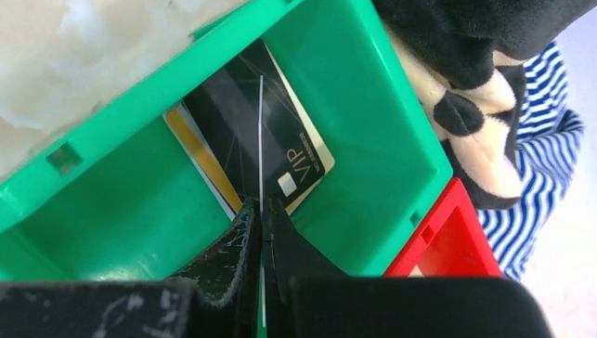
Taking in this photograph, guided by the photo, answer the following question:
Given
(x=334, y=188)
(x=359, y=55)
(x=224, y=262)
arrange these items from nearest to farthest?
(x=224, y=262)
(x=359, y=55)
(x=334, y=188)

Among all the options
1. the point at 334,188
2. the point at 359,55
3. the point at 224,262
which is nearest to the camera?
the point at 224,262

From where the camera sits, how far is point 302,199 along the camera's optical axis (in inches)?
8.87

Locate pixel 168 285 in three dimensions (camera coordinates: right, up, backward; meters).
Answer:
(-0.011, -0.010, -0.033)

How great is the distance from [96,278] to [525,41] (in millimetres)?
230

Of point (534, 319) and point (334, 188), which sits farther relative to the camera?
point (334, 188)

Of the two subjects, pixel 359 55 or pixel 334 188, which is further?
pixel 334 188

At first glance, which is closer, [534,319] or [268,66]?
[534,319]

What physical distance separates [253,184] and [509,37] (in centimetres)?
14.1

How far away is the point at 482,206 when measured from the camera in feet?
0.929

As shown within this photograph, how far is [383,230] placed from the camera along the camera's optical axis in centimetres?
18.1

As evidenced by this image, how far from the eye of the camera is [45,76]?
0.526ft

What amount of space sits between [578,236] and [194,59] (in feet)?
1.715

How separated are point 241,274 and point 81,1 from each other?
0.500 feet

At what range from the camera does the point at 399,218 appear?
18.1 centimetres

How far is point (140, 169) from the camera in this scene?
0.184 metres

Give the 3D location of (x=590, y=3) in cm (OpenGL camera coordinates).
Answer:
(13.5, 7.7, -18.8)

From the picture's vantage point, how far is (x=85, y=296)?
0.032 meters

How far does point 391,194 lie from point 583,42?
33.6 centimetres

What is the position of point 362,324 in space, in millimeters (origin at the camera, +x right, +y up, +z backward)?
(5, -12, -33)

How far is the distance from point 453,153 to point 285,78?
12.3 centimetres

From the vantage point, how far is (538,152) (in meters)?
0.324

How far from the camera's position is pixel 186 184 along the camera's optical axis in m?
0.197
